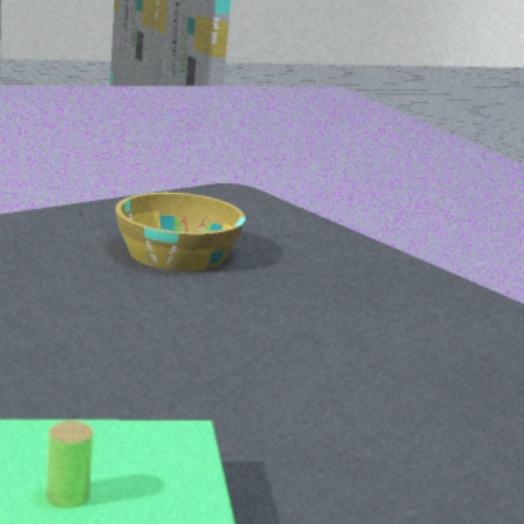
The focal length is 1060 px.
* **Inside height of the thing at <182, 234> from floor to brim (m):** 0.016 metres
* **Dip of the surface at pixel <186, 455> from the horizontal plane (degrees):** 0 deg
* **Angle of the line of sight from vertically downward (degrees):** 69 deg
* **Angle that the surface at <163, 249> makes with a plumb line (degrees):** 20 deg
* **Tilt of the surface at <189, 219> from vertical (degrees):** 22 deg
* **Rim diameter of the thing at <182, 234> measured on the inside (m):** 0.051 metres
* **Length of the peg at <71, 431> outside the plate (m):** 0.018 metres
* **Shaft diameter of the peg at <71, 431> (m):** 0.010 metres
